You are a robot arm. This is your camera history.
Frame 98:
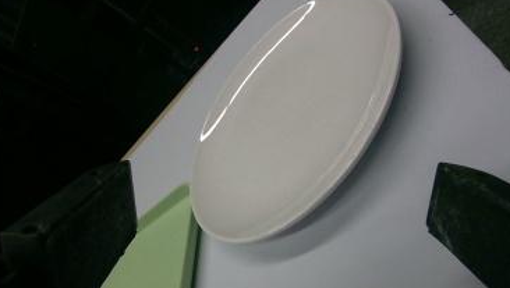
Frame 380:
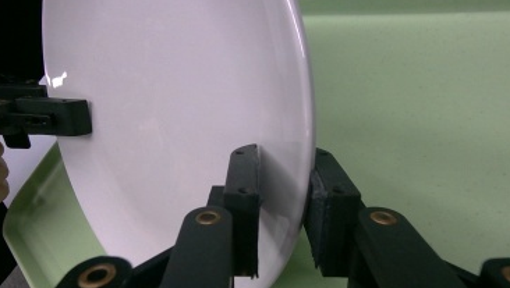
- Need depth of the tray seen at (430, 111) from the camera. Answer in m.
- approx. 0.142 m
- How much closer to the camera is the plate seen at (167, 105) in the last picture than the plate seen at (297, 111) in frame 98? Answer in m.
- 0.073 m
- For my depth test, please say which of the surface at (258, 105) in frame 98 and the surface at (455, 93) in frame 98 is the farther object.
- the surface at (258, 105) in frame 98
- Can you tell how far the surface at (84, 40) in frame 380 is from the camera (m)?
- approx. 0.186 m
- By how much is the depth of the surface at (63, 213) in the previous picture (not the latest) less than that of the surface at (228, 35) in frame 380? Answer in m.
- 0.045 m
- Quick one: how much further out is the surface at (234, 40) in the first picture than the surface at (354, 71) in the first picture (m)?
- approx. 0.242 m
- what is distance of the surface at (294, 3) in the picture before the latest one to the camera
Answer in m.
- approx. 0.332 m
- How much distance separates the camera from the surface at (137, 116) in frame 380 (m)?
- approx. 0.172 m
